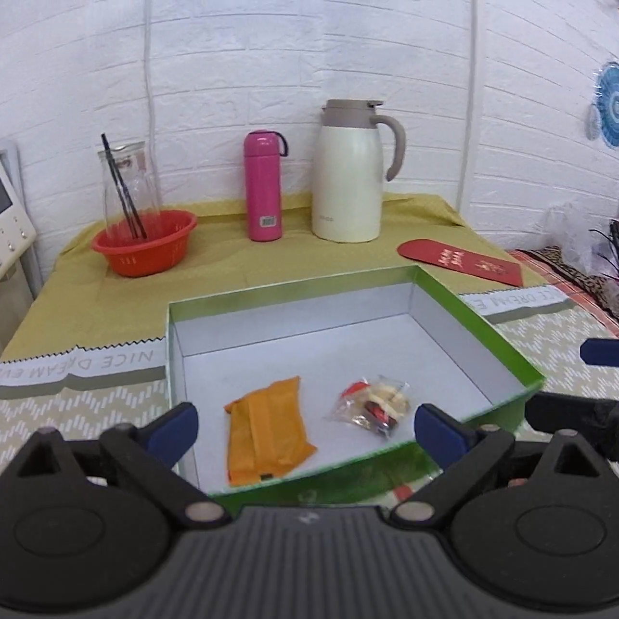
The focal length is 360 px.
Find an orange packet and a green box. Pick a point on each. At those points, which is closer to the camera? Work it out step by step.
Orange packet: pixel (269, 431), depth ~ 25.8 cm
Green box: pixel (466, 313), depth ~ 33.2 cm
Depths: 25.8 < 33.2
Closer to the camera: orange packet
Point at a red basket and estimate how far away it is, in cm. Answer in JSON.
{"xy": [144, 246], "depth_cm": 47.0}
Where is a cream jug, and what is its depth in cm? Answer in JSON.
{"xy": [351, 171], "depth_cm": 56.9}
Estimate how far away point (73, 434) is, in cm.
26.6
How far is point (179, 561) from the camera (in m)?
0.044
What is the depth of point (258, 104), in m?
0.565
